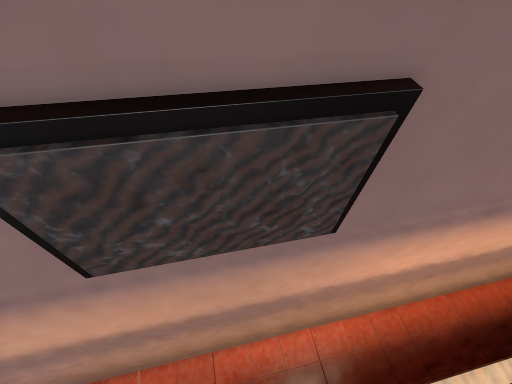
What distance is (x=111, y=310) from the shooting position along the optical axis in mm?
819

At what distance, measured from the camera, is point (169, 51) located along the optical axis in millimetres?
260

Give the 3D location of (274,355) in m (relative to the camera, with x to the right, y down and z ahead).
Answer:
(0.161, 1.424, 2.158)

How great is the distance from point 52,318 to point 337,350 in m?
2.223

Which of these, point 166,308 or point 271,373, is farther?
point 271,373

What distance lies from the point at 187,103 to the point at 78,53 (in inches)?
4.34

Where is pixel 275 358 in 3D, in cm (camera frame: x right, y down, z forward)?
(16.9, 144.1, 214.5)

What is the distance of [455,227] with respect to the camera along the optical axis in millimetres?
925

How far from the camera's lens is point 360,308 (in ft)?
6.649

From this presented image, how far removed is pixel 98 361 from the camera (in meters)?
1.408

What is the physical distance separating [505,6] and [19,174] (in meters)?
0.614

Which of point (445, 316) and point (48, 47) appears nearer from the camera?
point (48, 47)

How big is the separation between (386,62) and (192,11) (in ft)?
0.816

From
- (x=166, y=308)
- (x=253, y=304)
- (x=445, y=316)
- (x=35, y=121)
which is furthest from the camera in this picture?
(x=445, y=316)

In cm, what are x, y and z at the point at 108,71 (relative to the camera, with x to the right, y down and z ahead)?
(-15.6, -12.8, 26.3)

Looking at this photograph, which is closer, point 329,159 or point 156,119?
point 156,119

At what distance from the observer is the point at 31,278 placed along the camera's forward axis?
55.3 centimetres

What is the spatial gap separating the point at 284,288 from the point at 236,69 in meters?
0.967

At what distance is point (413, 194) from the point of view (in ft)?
2.098

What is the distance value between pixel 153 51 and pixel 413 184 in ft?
1.995

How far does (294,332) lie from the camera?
7.464 feet

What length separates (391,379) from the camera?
82.35 inches

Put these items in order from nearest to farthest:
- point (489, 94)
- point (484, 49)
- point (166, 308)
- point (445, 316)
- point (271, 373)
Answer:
point (484, 49)
point (489, 94)
point (166, 308)
point (271, 373)
point (445, 316)
